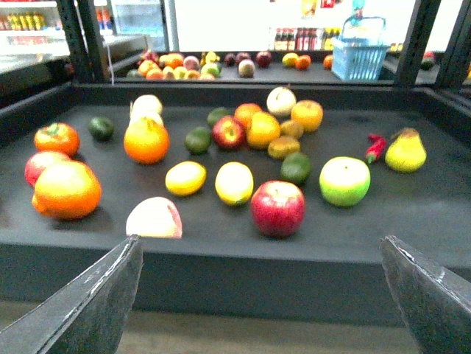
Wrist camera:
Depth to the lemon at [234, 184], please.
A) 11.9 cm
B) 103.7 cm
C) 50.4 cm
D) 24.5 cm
C
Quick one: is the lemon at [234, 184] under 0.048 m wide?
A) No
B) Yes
A
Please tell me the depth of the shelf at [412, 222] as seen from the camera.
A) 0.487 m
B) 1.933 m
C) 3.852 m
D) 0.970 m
A
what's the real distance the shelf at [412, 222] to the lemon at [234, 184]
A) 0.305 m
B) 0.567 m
A
